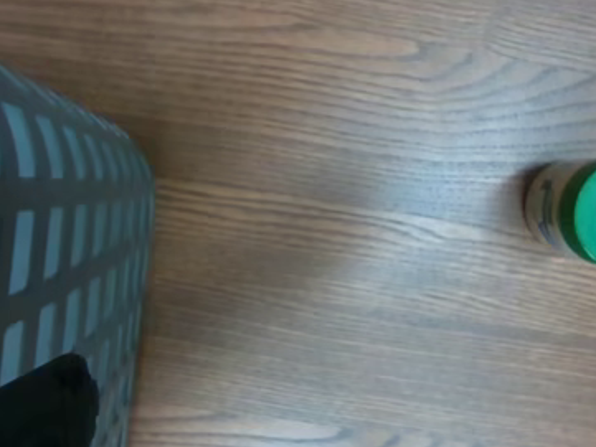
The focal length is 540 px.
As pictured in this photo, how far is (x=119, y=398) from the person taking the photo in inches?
13.87

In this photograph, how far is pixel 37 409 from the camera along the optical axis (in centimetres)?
8.6

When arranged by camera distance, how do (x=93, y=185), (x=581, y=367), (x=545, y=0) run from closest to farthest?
(x=93, y=185) < (x=545, y=0) < (x=581, y=367)

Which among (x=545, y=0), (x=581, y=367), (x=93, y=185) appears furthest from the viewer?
(x=581, y=367)

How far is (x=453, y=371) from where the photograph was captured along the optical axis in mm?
389

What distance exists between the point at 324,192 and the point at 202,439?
201 millimetres

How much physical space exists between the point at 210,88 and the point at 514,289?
0.262m

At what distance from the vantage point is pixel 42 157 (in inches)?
7.51

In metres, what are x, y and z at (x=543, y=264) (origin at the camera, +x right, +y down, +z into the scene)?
(0.181, 0.031, 0.376)

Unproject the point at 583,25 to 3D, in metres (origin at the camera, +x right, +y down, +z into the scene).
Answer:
(0.205, -0.143, 0.357)

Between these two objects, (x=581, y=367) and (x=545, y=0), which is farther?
(x=581, y=367)

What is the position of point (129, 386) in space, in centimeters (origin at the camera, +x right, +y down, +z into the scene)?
(-11.1, 10.9, 38.0)

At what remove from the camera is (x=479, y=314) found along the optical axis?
0.383 metres

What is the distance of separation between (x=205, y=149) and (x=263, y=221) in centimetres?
6.5

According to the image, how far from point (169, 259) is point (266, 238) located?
0.231ft

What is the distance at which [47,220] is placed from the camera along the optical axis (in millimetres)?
194

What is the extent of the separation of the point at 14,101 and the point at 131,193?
0.407 ft

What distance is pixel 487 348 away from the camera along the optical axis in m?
0.385

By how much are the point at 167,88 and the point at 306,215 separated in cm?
13.1

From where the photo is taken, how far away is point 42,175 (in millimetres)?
189

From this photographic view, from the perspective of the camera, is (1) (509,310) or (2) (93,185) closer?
(2) (93,185)

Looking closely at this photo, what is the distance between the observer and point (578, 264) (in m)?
0.374
